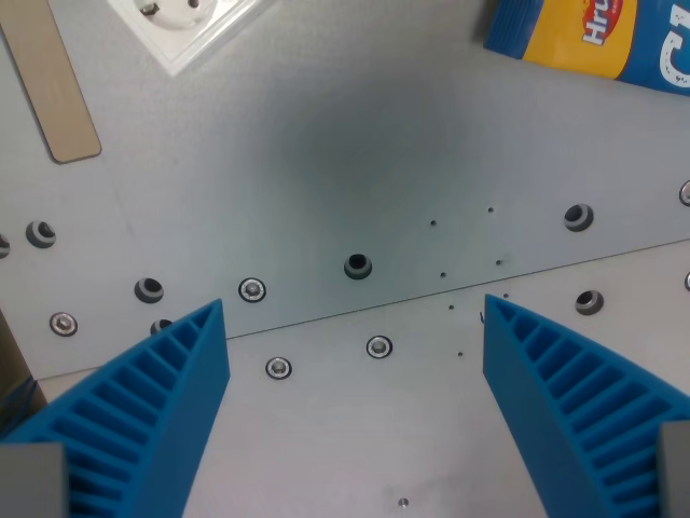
> what's the real distance the grey metal plate at (325,162) to the tan strip at (49,80)
(in centimeters) Answer in JSON.
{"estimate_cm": 16.2}
> Looking at this photo, what's the depth of the point at (588,38)? (in centimeters) Answer in JSON.
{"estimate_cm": 34.2}
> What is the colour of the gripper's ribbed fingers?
Blue.
> Please give distance of pixel (663,275) from the point at (588,38). (in centimeters) Answer in JSON.
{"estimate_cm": 17.3}
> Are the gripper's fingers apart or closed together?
The gripper's fingers are apart.
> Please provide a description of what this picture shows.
The picture shows two blue ribbed gripper fingers above a metallic surface with holes and bolts, with a tan strip, part of a white socket and a colourful package near the top edge.
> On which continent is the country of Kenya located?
Africa.
